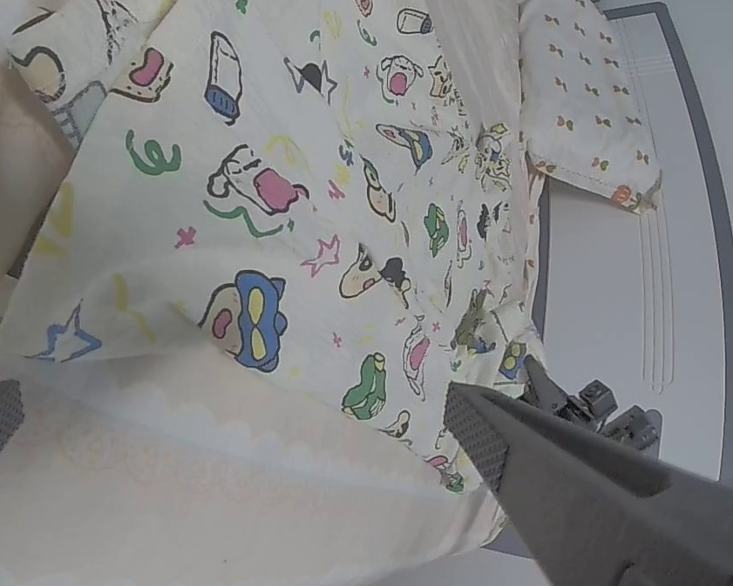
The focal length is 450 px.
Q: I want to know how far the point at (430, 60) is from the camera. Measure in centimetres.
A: 35.4cm
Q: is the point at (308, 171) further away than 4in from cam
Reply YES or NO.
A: YES
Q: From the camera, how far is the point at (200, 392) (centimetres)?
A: 17.4cm
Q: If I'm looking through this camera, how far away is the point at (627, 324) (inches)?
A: 38.6in
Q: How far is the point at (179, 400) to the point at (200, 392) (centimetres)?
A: 1.1cm
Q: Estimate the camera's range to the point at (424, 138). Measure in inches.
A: 12.7in
